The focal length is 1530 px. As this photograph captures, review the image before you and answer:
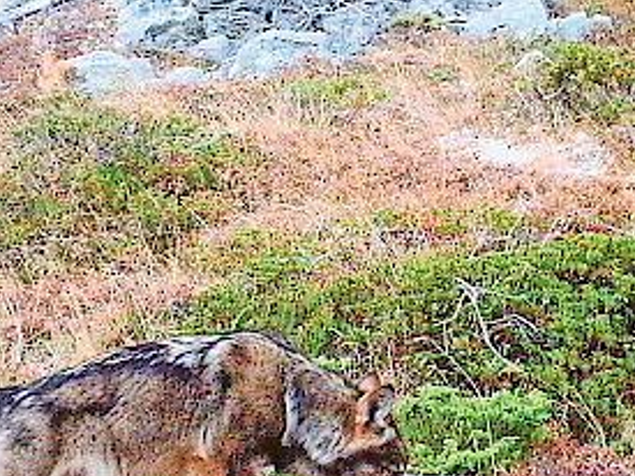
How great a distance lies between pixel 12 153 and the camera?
15636mm

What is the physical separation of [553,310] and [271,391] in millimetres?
3420

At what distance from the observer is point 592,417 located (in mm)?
8944

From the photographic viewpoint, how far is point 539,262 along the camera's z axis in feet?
35.5

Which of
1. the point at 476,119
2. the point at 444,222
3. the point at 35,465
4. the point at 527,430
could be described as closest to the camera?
the point at 35,465

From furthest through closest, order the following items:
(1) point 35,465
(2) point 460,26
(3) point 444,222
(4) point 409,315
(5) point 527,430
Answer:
(2) point 460,26 → (3) point 444,222 → (4) point 409,315 → (5) point 527,430 → (1) point 35,465

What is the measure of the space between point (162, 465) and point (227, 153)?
827 centimetres

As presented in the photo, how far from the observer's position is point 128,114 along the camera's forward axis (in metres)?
16.6

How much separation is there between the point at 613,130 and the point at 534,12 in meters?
4.26

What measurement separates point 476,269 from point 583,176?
10.0 feet

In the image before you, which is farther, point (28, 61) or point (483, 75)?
point (28, 61)

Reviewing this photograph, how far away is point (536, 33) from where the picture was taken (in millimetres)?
18011

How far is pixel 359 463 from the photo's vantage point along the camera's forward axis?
24.5ft

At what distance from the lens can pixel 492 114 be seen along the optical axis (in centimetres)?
1558

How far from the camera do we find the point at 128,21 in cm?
2068

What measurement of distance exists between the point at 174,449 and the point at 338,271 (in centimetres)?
456

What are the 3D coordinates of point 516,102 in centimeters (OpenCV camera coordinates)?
(204, -139, 1567)

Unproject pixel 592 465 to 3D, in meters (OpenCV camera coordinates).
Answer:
(1.42, 1.18, 7.85)

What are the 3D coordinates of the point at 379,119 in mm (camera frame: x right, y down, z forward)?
(646, -1232, 15877)

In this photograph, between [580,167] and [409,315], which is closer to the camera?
[409,315]

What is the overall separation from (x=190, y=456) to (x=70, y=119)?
9.66m

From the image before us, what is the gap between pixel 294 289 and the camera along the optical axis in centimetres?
1121

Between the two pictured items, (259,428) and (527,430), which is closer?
(259,428)
